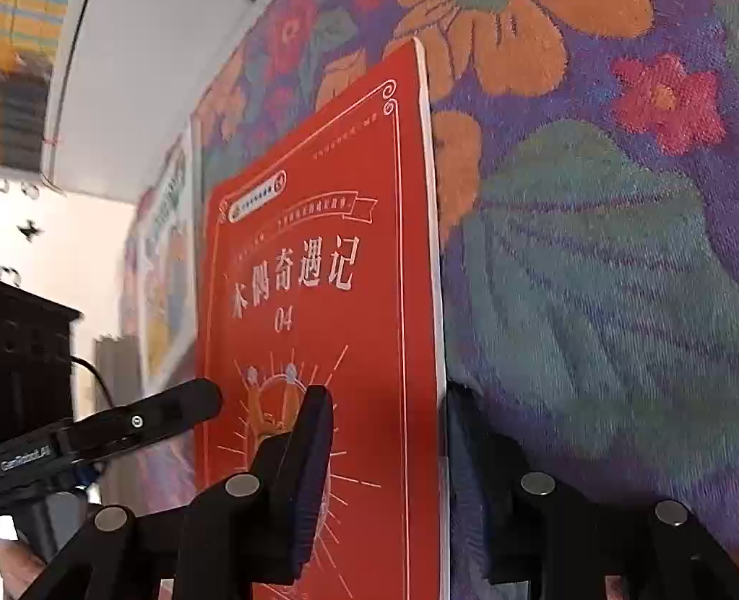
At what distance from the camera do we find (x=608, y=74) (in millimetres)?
88

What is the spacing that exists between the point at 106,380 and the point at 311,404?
43.2 cm

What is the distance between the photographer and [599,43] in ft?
0.293

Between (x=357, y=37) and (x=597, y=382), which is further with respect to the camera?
(x=357, y=37)

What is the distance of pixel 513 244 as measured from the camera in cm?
10.7

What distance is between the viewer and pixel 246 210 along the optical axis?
0.765 ft

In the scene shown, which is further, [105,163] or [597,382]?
[105,163]

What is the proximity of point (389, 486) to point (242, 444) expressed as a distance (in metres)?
0.103

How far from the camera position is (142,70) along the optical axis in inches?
17.11

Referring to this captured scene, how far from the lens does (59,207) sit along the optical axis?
5.142ft

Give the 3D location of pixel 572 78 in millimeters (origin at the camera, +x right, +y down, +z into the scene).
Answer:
(52, -57, 96)

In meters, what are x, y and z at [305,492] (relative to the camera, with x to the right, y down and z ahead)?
(-0.013, 0.040, 0.085)

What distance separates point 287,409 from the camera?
0.576 feet

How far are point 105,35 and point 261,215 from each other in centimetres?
38.0

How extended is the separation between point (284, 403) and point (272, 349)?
0.083 feet

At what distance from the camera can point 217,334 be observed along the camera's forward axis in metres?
0.241

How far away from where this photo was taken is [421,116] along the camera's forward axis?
138 millimetres

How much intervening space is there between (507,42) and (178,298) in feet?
0.936

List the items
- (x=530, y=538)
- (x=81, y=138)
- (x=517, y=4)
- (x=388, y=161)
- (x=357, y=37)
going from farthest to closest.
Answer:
(x=81, y=138)
(x=357, y=37)
(x=388, y=161)
(x=517, y=4)
(x=530, y=538)

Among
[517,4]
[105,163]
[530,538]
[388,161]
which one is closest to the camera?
[530,538]

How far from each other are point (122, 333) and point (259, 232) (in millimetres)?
454

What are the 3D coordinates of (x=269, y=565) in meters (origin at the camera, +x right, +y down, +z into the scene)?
(-0.018, 0.047, 0.068)

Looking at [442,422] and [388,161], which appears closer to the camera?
[442,422]
